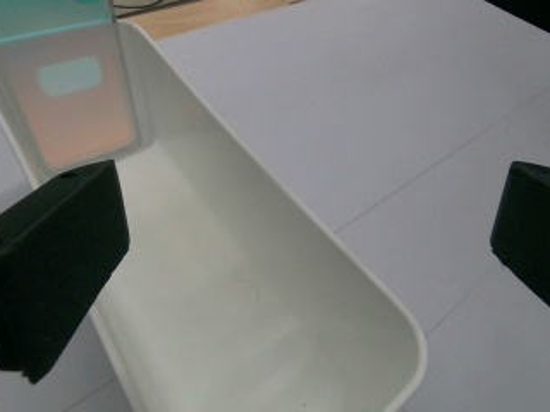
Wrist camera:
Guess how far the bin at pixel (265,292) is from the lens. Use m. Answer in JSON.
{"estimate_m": 0.239}
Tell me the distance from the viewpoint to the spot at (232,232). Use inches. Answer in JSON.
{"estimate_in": 10.1}
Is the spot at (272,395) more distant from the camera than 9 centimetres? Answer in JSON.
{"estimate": true}
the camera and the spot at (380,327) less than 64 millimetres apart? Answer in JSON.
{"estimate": false}
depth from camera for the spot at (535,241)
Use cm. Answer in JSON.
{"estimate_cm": 7.5}
